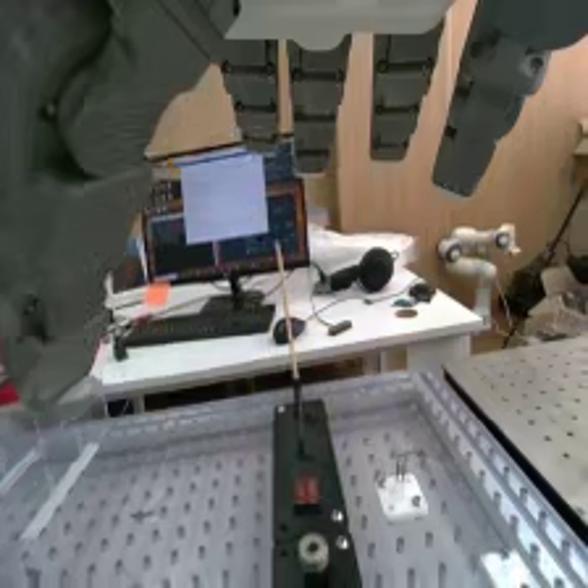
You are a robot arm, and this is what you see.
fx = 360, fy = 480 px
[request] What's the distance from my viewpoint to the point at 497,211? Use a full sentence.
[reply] From the lens, the point at 497,211 is about 109.4 in away.
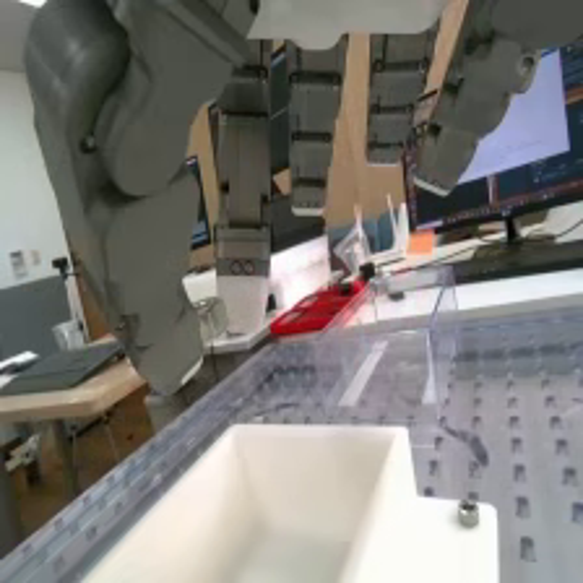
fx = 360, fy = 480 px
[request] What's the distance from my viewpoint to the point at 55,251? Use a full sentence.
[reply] From the lens, the point at 55,251 is about 154.6 in away.
